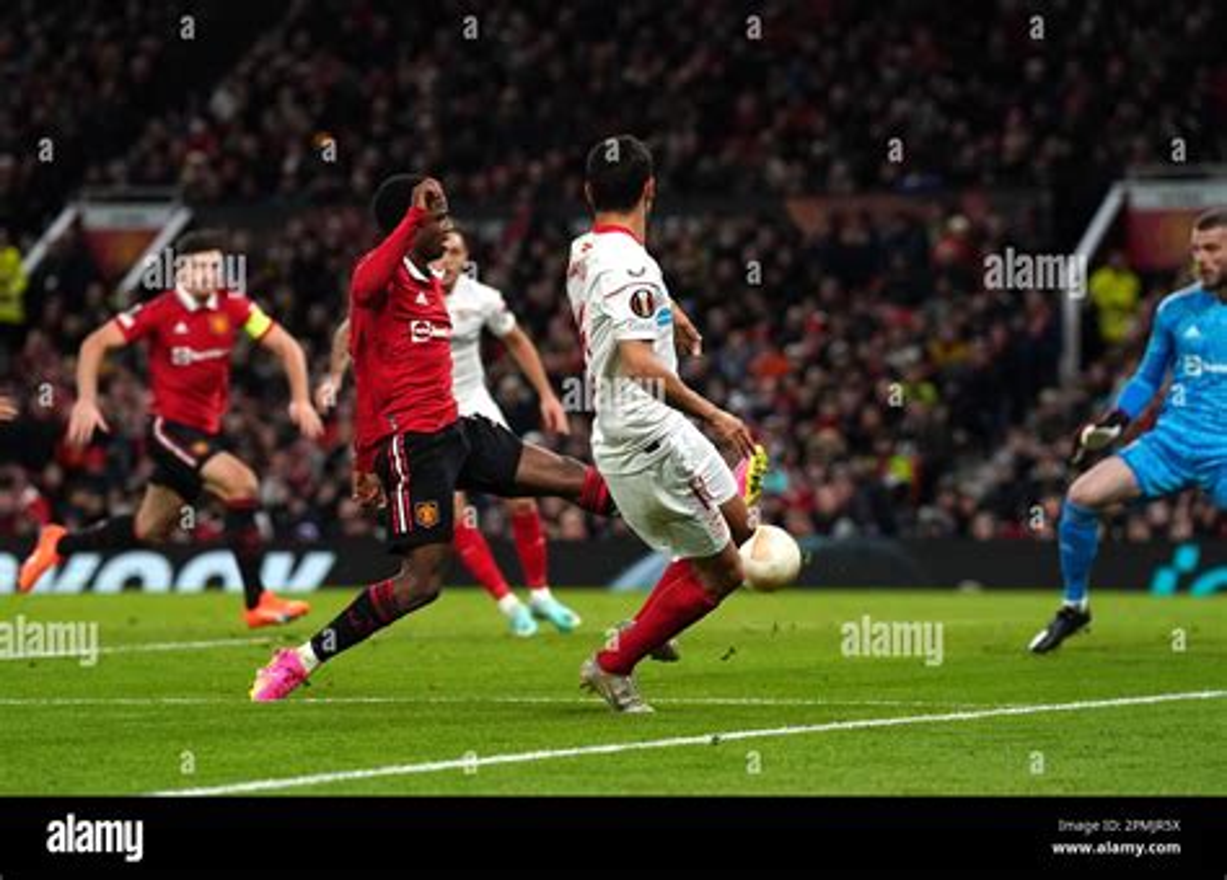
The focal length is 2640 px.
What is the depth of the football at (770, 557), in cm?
1159.4
